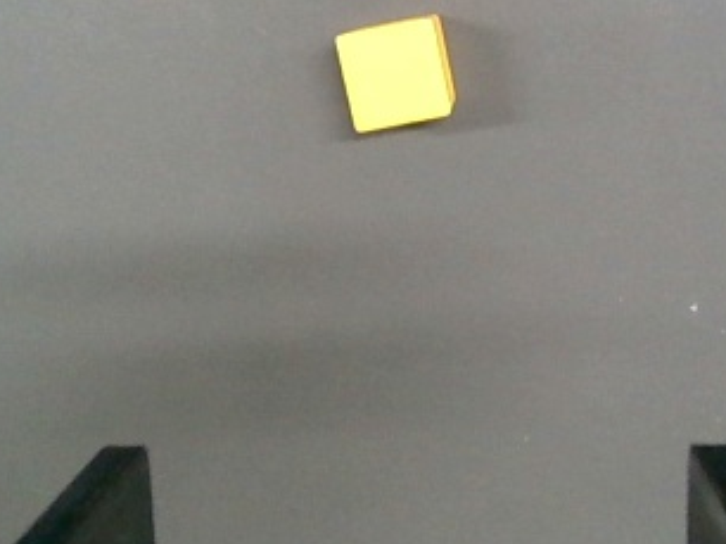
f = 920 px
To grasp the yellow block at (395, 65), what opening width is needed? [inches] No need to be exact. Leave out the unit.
2
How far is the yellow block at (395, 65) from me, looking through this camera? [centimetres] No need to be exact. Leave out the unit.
46
